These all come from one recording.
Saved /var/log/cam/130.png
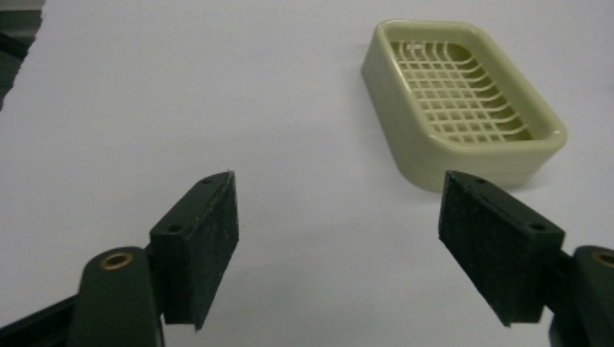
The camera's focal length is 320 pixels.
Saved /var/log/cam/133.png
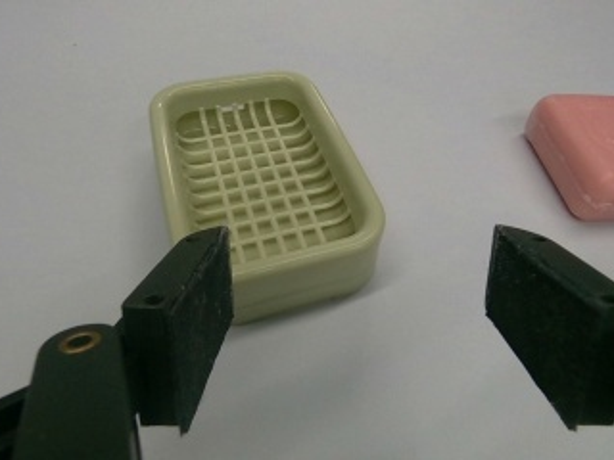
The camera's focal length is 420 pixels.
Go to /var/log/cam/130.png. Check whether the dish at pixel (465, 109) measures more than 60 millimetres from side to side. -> yes
